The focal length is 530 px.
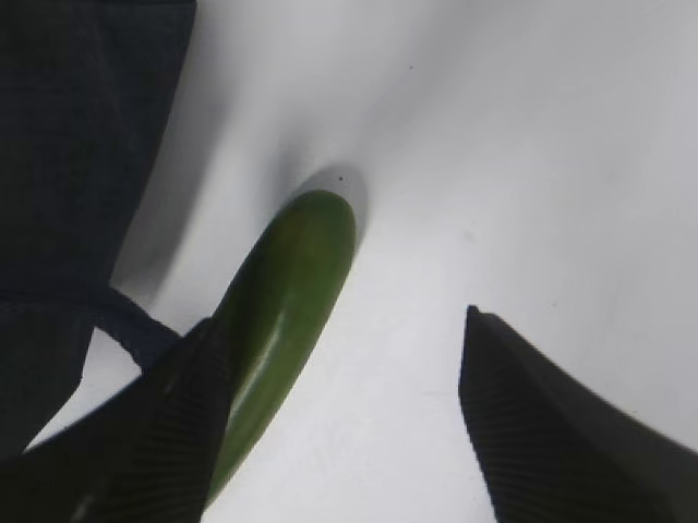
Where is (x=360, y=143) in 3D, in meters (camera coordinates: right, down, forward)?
(0.004, -0.043, 0.232)

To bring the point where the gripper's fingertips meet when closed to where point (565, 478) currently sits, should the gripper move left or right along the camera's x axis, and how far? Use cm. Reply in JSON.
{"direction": "right", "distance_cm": 2.9}

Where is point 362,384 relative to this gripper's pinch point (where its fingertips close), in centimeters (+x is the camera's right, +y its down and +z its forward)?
(0.6, 4.1, 12.7)

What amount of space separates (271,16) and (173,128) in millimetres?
64

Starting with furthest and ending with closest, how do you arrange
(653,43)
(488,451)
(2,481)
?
(653,43) → (488,451) → (2,481)

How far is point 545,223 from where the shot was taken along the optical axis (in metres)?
0.232

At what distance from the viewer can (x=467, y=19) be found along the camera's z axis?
0.226m

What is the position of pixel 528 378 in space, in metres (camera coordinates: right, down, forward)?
(0.029, 0.023, 0.089)

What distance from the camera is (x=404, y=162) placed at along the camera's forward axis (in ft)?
0.762

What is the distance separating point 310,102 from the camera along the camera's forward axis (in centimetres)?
23.2

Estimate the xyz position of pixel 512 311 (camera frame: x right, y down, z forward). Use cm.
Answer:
(7.1, 3.1, 23.8)

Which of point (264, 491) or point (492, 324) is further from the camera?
point (264, 491)

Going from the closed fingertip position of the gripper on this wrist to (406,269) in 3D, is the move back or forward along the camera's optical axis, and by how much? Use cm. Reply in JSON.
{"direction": "forward", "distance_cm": 11.8}

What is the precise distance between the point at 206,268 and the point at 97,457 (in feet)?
0.587

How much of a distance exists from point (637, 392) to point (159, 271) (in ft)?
0.726

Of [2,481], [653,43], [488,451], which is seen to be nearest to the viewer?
[2,481]

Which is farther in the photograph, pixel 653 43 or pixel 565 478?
pixel 653 43

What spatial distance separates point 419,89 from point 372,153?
0.033 metres

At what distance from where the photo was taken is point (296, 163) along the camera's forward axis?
0.773 feet

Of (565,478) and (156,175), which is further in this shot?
(156,175)

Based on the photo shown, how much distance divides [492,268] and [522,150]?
52mm

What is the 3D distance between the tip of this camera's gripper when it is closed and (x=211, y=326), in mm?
31

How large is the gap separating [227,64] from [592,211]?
6.66 inches

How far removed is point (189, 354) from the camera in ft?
0.319

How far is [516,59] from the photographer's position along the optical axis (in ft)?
0.738

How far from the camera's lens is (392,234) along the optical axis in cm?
23.8

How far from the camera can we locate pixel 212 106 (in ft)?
0.771
